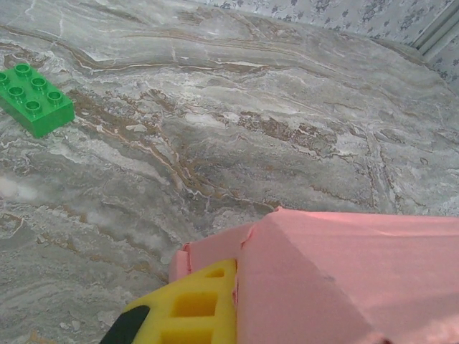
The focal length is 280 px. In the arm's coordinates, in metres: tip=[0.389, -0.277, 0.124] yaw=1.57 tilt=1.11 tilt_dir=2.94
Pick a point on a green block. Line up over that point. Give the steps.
Green block: at (36, 103)
Spot straight below the gripper: (174, 321)
Error right in the image ~ -0.117 m
Error up in the image ~ 0.124 m
Image right, in the arm's axes = (cos(yaw), sin(yaw)) = (cos(1.57), sin(1.57)) = (0.001, 1.000)
Image up, in the arm's axes = (-sin(yaw), cos(yaw)) = (-1.000, 0.001)
Move = error right * image right + error up * image up = -0.117 * (0.001, 1.000) + 0.124 * (-1.000, 0.001) = (-0.124, -0.117) m
Goal = tip + move = (0.389, -0.277) + (-0.124, -0.117) = (0.265, -0.394) m
Length of the move = sqrt((-0.124)**2 + (-0.117)**2) = 0.170 m
Lined up before the move (within 0.02 m)? 0.170 >= 0.02, so no
